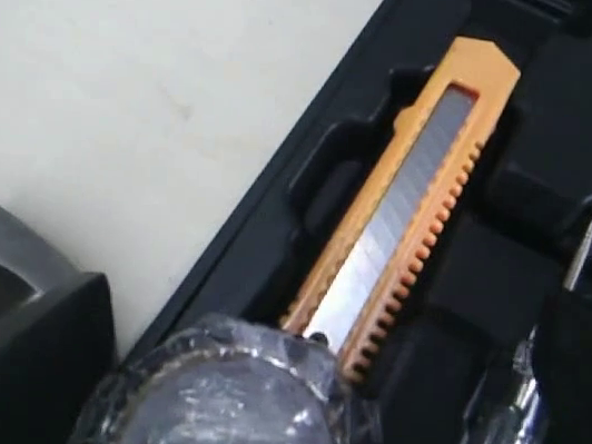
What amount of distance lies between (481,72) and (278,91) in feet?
0.225

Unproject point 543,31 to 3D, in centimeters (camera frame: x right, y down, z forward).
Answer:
(9.0, -6.9, 19.4)

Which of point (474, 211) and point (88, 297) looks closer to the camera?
point (88, 297)

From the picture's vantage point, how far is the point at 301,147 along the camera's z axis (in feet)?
0.519

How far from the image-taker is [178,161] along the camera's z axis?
7.16 inches

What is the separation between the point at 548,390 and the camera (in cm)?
9.8

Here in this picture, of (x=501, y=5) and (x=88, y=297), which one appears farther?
(x=501, y=5)

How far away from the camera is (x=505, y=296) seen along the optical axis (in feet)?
0.492

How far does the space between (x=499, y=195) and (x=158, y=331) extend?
0.102m

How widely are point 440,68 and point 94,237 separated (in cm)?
11.9

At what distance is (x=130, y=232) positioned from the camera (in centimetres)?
17.2

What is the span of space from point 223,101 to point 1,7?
0.097 metres

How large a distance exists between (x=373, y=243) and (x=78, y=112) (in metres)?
0.112

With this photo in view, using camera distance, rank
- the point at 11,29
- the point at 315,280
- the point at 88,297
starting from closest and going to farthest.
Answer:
the point at 88,297 → the point at 315,280 → the point at 11,29

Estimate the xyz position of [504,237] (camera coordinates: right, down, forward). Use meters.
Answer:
(0.061, 0.005, 0.160)

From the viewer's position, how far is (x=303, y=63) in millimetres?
197

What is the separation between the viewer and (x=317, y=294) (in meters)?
0.147

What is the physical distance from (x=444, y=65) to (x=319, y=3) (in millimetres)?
65

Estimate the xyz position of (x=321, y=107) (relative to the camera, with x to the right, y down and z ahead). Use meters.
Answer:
(0.008, -0.035, 0.163)

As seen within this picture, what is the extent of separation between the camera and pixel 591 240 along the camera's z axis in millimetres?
153

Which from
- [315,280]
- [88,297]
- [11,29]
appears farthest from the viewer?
[11,29]

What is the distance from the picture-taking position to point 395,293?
0.147 m

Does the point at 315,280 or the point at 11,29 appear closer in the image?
the point at 315,280
